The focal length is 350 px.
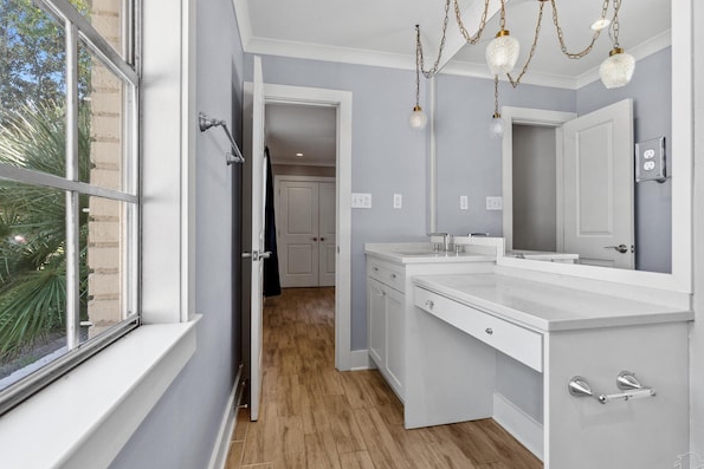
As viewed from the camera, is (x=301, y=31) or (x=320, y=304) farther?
(x=320, y=304)

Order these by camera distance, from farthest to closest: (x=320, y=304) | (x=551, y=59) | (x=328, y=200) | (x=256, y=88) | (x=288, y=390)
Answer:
(x=328, y=200), (x=320, y=304), (x=288, y=390), (x=256, y=88), (x=551, y=59)

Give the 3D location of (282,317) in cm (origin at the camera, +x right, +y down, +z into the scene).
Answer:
(-80, 96, 406)

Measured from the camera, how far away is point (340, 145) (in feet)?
8.17

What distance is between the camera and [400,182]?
2579mm

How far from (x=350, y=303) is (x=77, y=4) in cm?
213

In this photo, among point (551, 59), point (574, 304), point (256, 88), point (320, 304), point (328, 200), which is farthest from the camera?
point (328, 200)

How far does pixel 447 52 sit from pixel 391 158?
772 mm

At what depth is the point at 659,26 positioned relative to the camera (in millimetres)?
1028

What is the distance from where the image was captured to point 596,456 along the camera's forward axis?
2.94ft

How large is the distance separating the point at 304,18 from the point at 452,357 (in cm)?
215

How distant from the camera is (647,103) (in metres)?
1.06

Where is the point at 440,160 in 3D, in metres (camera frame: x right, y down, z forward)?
(0.62, -0.52, 2.44)

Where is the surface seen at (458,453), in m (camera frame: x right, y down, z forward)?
(0.47, 0.96, 1.51)

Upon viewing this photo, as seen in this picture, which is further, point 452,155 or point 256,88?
point 452,155

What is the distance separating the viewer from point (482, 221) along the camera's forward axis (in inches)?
82.7

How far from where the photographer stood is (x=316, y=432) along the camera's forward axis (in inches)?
66.3

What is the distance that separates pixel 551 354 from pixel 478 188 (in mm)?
1390

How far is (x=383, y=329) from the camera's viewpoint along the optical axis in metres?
2.15

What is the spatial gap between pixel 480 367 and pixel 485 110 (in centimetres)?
141

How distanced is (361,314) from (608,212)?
1.70 m

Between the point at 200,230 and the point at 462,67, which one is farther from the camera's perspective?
the point at 462,67

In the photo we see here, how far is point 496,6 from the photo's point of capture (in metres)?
1.79
